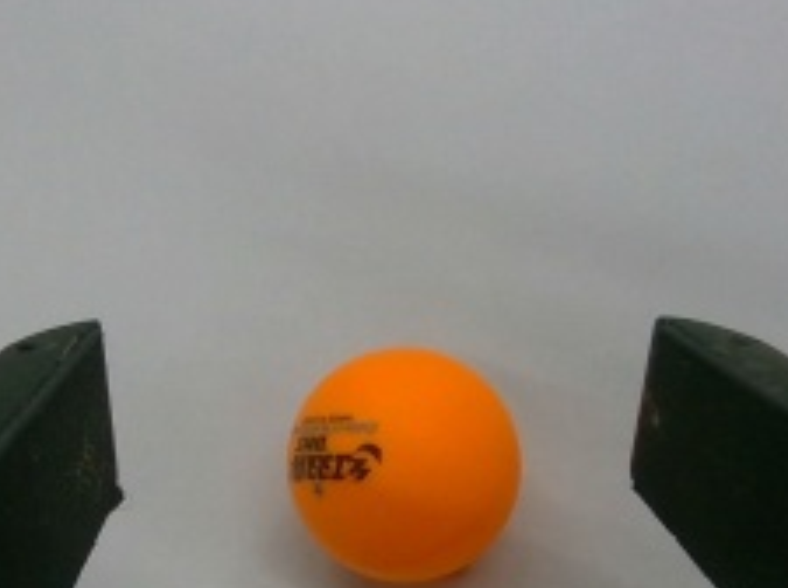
**Question:** Before I pick it up, is the ball wider than 1.5 cm? True or false?
**Answer:** True

